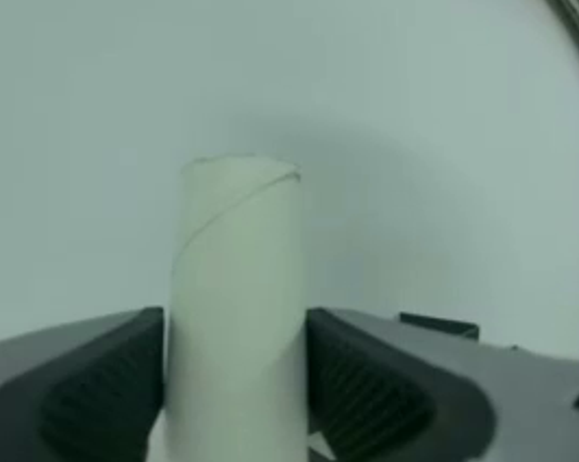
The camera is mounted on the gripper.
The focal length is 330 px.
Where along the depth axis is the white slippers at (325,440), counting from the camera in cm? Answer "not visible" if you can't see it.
not visible

Locate the tube and estimate the distance from the camera (cm). Answer "not visible" if you can't see it.
(238,330), 10.6 centimetres

I want the one farther from the camera, point (292,40) or point (432,155).
Point (432,155) is further.

